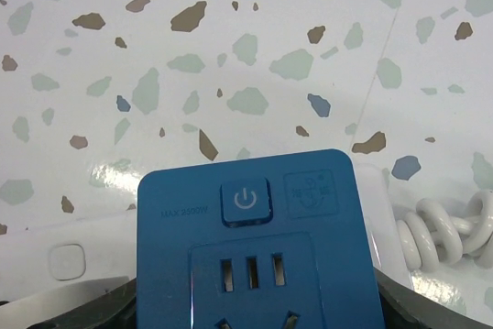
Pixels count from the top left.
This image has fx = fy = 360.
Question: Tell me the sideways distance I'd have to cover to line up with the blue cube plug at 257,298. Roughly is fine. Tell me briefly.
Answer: 1mm left.

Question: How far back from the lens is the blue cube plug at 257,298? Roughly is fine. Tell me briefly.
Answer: Around 89mm.

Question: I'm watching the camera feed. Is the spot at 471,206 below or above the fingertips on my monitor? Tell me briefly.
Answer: In the picture, the spot at 471,206 is above the fingertips.

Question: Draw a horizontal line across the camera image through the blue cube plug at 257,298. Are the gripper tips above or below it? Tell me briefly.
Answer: In the camera image, the gripper tips are above the blue cube plug at 257,298.

